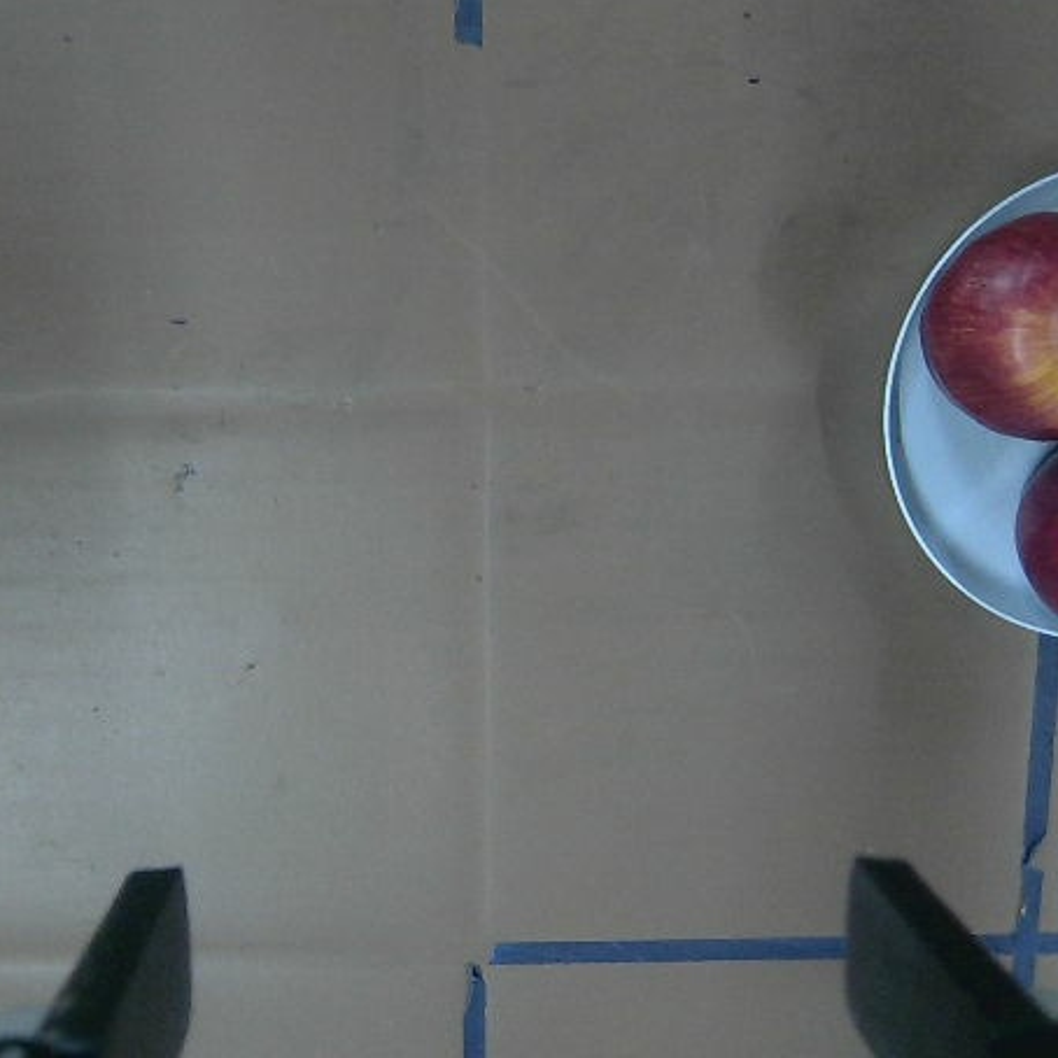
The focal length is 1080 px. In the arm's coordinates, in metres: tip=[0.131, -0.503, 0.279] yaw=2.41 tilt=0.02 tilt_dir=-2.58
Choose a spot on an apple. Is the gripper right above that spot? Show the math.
Apple: pixel (1045, 329)
Spot straight below the gripper: (462, 589)
Error right in the picture: about 0.192 m
Error up in the picture: about 0.093 m
Picture right, in the arm's axes = (cos(yaw), sin(yaw)) = (cos(2.41), sin(2.41)) = (-0.744, 0.668)
Picture up, in the arm's axes = (-sin(yaw), cos(yaw)) = (-0.668, -0.744)
Move = error right * picture right + error up * picture up = 0.192 * (-0.744, 0.668) + 0.093 * (-0.668, -0.744) = (-0.205, 0.059) m
Target = tip + move = (0.131, -0.503) + (-0.205, 0.059) = (-0.074, -0.444) m
Distance to move = sqrt((-0.205)^2 + 0.059^2) = 0.213 m
Lined up (within 0.02 m)? 0.213 >= 0.02, so no
